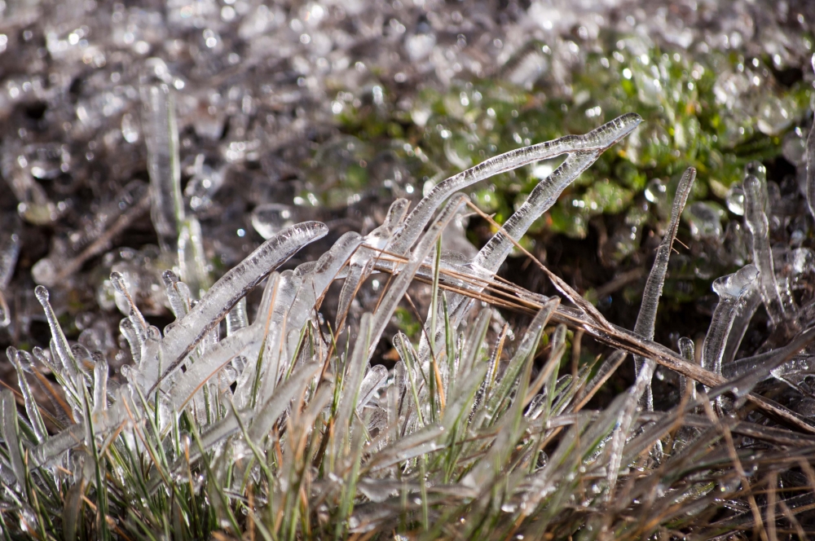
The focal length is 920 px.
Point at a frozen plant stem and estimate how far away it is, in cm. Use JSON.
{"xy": [164, 164], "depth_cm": 33.2}
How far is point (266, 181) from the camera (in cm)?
34.9
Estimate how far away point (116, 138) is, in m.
0.38
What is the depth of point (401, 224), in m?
0.23
